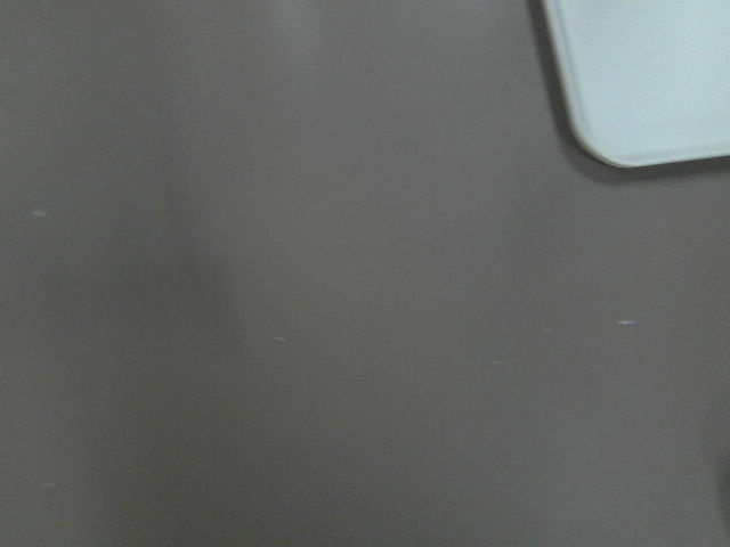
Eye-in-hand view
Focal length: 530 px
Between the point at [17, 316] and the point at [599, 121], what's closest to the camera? point at [17, 316]
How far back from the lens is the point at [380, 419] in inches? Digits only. 12
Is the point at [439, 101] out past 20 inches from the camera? No
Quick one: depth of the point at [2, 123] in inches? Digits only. 12
